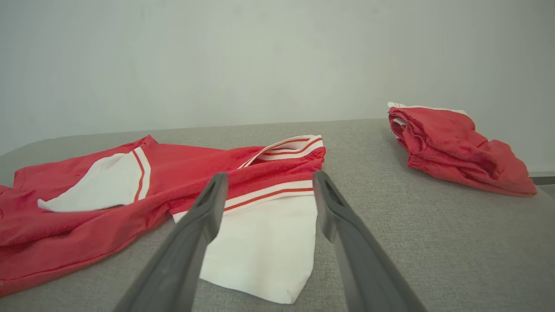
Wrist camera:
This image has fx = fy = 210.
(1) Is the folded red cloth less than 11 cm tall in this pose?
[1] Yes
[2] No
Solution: 1
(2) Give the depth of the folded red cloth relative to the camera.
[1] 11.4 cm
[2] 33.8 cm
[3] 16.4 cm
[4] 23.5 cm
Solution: 4
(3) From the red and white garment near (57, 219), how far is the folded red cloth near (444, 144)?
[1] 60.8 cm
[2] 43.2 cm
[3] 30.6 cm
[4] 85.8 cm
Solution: 2
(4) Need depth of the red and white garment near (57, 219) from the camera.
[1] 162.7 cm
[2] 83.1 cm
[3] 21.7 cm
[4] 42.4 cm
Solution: 3
